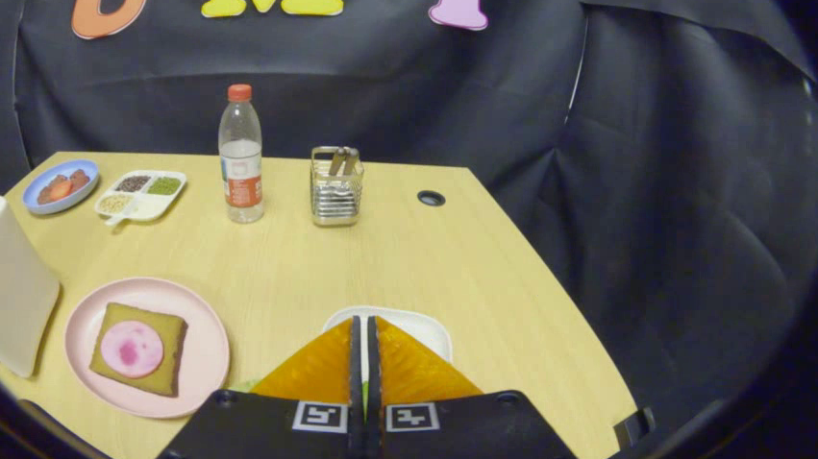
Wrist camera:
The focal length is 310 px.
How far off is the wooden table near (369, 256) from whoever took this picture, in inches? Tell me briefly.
The depth at the wooden table is 17.1 in.
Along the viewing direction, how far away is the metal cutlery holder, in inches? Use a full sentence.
The distance from the camera to the metal cutlery holder comes out to 18.5 in.
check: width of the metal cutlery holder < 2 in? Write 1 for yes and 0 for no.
0
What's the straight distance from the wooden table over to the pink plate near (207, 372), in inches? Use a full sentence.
The actual distance between the wooden table and the pink plate is close to 11.3 in.
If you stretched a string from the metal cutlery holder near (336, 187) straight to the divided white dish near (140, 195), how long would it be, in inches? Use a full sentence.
The segment joining the metal cutlery holder and the divided white dish has a length of 14.5 in.
